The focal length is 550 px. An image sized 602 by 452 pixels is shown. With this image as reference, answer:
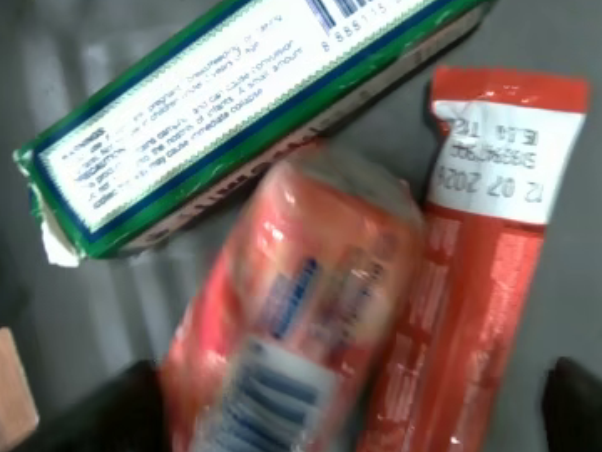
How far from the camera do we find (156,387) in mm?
97

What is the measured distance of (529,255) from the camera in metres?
0.116

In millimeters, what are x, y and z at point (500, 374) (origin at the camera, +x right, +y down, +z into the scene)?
(47, 35, 126)

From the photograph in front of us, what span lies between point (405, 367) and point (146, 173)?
0.073 metres

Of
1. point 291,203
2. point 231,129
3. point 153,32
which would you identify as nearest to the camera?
point 291,203

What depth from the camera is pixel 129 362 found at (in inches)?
5.81

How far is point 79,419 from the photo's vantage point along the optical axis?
0.248ft

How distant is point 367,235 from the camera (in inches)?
2.96

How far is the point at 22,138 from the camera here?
0.432ft

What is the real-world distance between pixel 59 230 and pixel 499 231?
89mm

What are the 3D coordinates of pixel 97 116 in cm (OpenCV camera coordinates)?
(-3.7, -2.0, 10.2)

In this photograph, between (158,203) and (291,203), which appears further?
(158,203)

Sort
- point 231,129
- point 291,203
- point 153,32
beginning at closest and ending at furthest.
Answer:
point 291,203 → point 231,129 → point 153,32

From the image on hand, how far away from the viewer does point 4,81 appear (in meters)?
0.128

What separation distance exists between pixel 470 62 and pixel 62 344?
11.9 centimetres

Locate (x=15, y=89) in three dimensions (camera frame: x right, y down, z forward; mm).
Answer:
(-65, -31, 129)

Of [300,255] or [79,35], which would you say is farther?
[79,35]

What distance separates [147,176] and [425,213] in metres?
0.060

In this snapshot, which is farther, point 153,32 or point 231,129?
point 153,32

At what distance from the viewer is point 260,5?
0.094 meters

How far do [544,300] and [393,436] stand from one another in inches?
1.96

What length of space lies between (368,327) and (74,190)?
0.200ft

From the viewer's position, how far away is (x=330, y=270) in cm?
7.6
